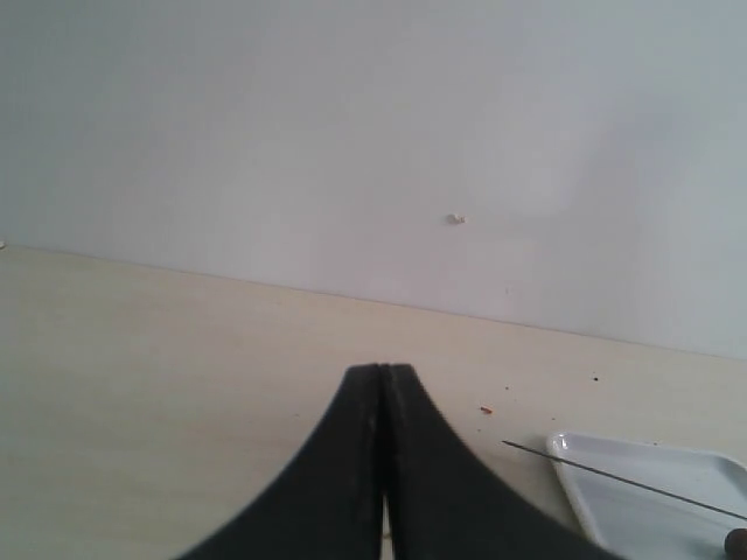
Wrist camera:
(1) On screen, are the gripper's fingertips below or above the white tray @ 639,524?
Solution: Above.
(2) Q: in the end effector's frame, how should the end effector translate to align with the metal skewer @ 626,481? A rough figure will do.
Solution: 21 centimeters to the right, then 27 centimeters down.
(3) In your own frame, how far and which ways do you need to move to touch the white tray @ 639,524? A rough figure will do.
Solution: 20 centimeters to the right, then 27 centimeters down, then 23 centimeters forward.
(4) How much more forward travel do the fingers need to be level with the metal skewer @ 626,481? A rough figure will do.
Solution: Approximately 28 centimeters.
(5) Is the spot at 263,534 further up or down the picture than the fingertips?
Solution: Down.
